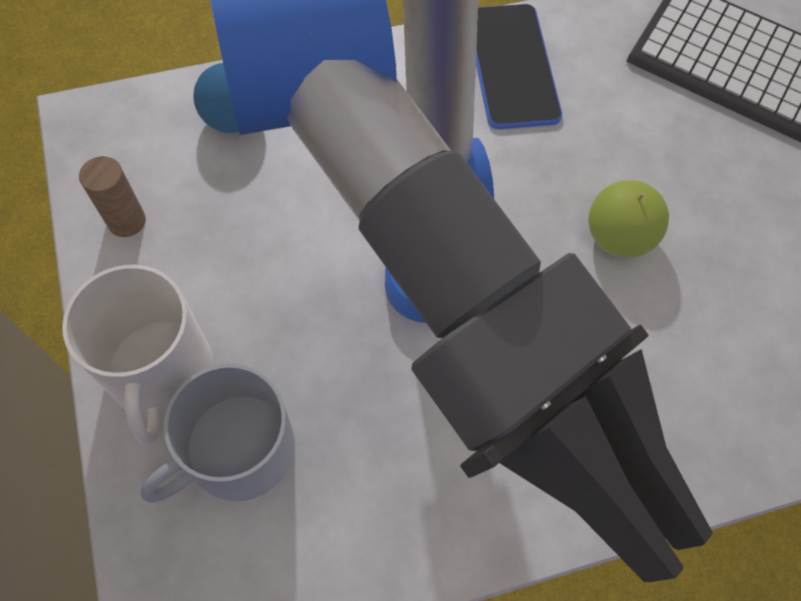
[INFO] distance camera to the phone at (515, 68): 32.9 inches
[INFO] the surface at (294, 32) distance from lens: 11.4 inches
[INFO] direct distance the surface at (417, 36)–the mug at (133, 337): 15.3 inches
[INFO] the phone at (515, 68) → the cylinder at (113, 195) length: 16.8 inches
